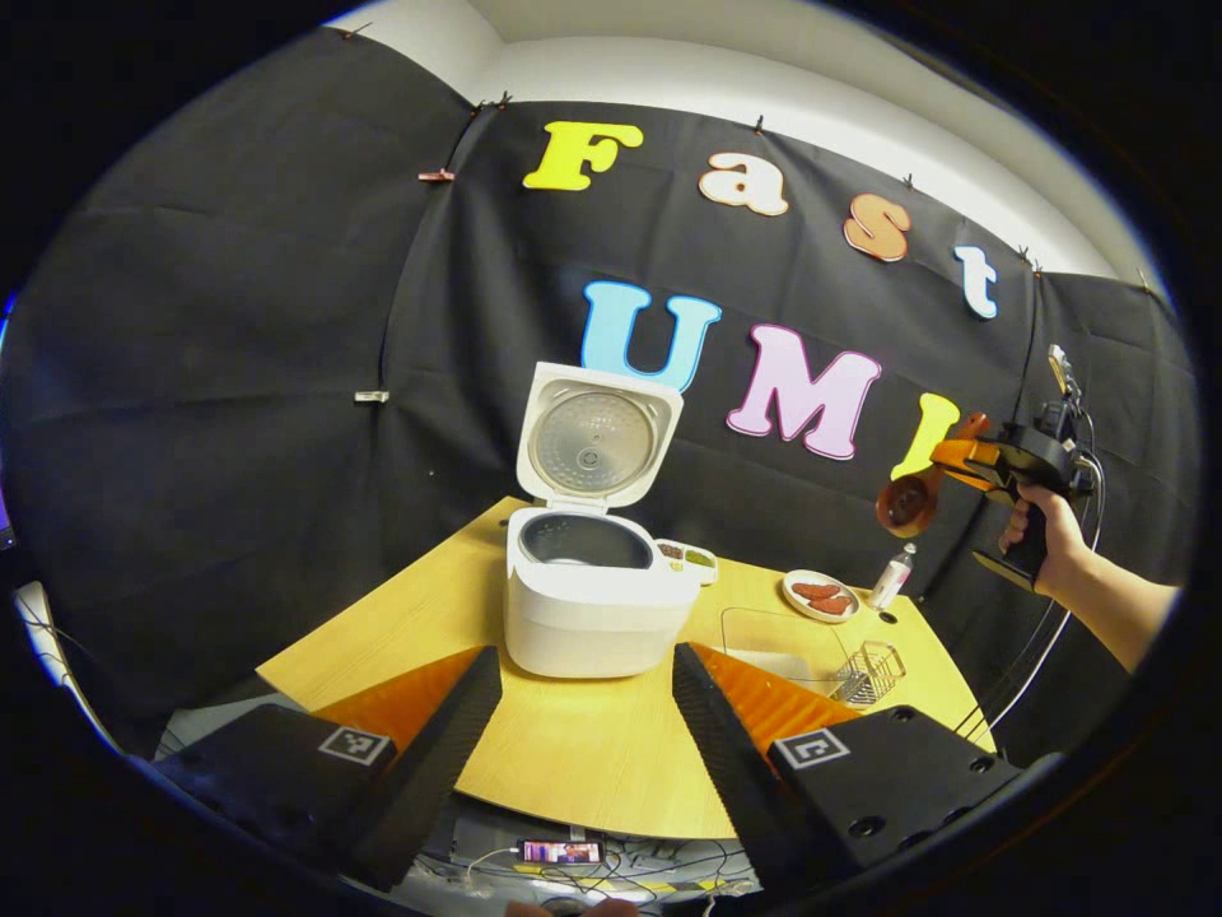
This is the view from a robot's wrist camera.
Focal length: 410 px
the lid near (601, 415) - width:
237mm
straight-line distance the lid near (601, 415) to the white rice cooker near (601, 594):
321mm
the small white dish near (793, 577) camera distance:
854mm
